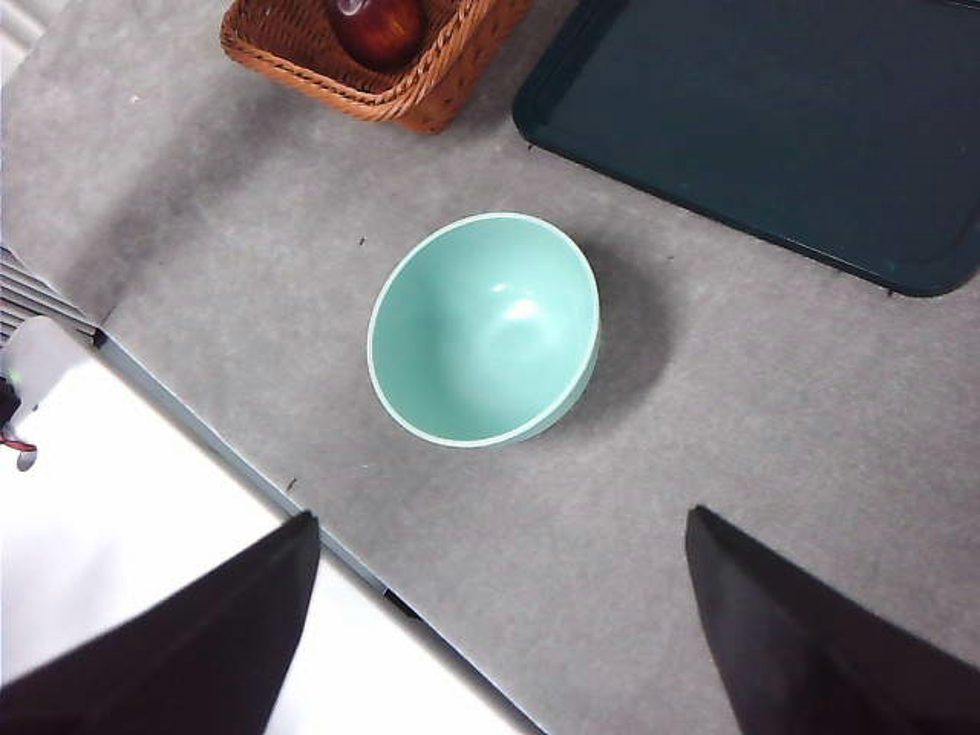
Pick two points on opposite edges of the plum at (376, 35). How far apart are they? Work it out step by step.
Real size: about 5.9 cm
Endpoints: (336, 35), (424, 35)
Apparent size = 424 - 336 = 88 px
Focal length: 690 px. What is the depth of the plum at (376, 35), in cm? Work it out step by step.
Distance from the camera = focal length * real size / apparent size = 690 * 5.9 / 88 = 46.3 cm
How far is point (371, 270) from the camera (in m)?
0.438
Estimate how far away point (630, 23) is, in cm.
42.2
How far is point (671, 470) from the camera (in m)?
0.330
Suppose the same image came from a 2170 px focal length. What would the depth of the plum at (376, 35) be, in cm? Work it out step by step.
Distance from the camera = focal length * real size / apparent size = 2170 * 5.9 / 88 = 145.5 cm
